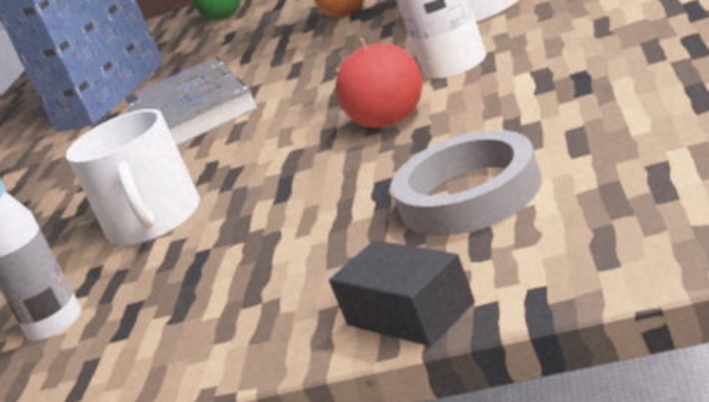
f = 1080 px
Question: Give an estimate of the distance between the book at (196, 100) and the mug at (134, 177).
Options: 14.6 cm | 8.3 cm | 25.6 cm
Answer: 25.6 cm

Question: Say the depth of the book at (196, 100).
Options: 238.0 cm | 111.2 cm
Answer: 111.2 cm

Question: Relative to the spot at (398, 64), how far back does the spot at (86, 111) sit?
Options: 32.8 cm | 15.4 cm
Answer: 32.8 cm

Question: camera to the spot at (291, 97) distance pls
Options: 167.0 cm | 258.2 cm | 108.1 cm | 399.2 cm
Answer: 108.1 cm

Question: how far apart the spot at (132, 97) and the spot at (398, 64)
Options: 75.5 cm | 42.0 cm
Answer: 42.0 cm

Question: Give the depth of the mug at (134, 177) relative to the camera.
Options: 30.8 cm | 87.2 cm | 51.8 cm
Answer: 87.2 cm

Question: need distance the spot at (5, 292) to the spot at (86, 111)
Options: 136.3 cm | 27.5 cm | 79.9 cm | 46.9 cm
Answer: 46.9 cm

